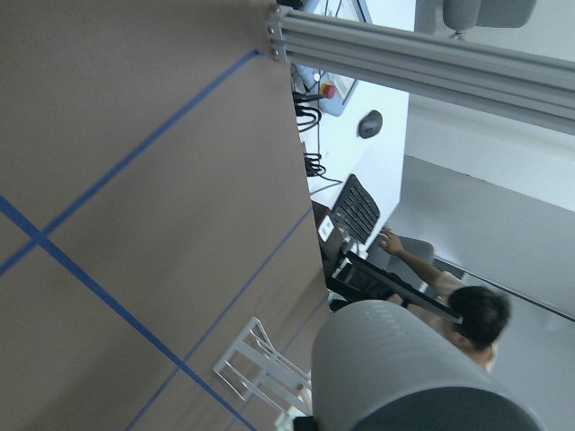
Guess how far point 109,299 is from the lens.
It's roughly 51.0 cm from the lens.
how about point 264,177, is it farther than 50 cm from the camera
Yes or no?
yes
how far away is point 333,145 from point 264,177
About 44.8 cm, straight-line.
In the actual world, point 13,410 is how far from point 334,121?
Somewhere around 84.9 cm.
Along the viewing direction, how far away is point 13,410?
Somewhere near 45.7 cm.
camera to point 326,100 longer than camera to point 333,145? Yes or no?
no
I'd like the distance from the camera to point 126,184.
About 46.4 cm from the camera.
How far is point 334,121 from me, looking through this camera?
It's roughly 104.0 cm from the lens.
